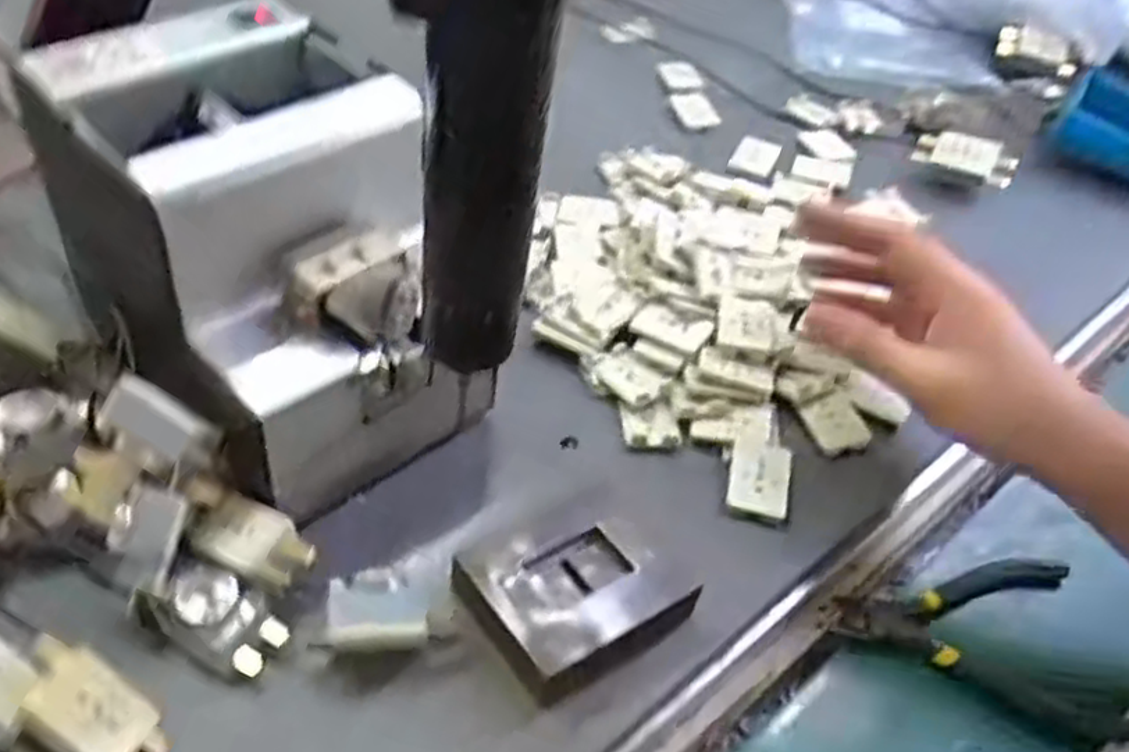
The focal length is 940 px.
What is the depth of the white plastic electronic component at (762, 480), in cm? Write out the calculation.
Endpoints: (758, 441), (758, 520)
Real span: about 3.7 cm
Span in pixels = 520 - 441 = 79 px
Depth = focal length * real span / span in pixels = 940 * 3.7 / 79 = 44.0 cm
